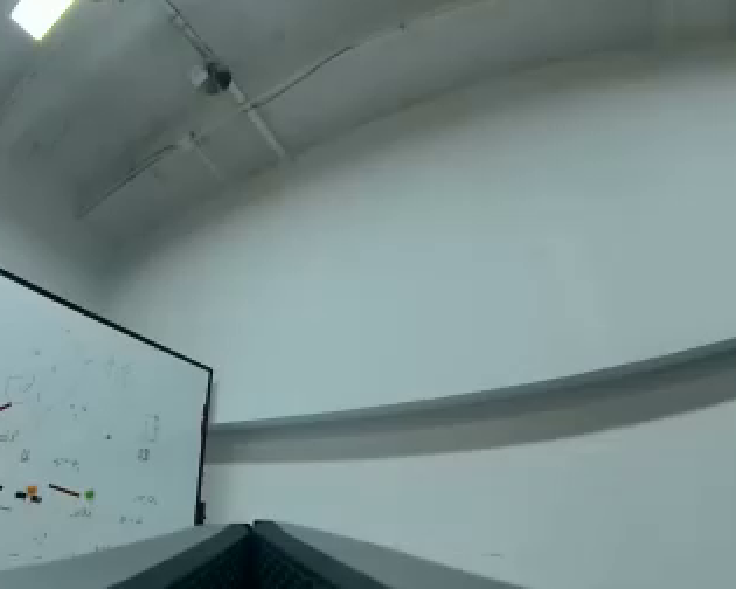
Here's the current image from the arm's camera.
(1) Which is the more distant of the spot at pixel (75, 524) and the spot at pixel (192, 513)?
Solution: The spot at pixel (192, 513), I'd say.
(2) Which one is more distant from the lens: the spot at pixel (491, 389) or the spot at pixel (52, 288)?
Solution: I'd go with the spot at pixel (52, 288).
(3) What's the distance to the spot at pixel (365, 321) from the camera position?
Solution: Around 1.34 meters.
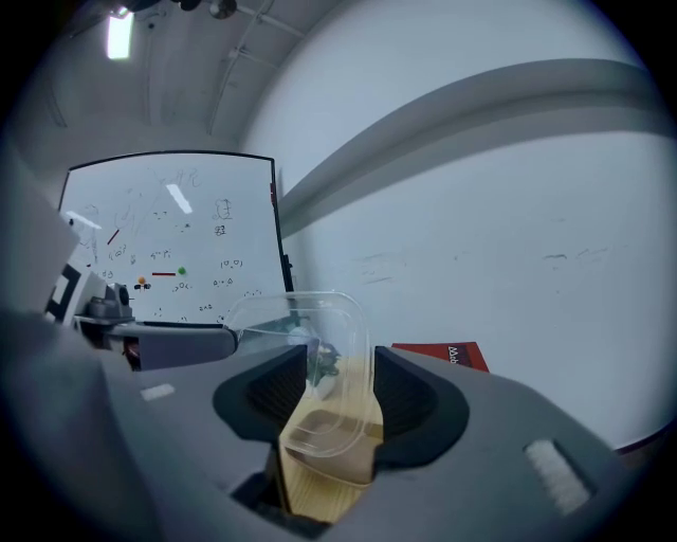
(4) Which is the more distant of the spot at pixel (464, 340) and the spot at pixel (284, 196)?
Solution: The spot at pixel (284, 196), I'd say.
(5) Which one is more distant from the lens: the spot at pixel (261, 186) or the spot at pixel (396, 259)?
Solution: I'd go with the spot at pixel (261, 186).
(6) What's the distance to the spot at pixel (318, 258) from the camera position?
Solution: Around 0.91 meters.
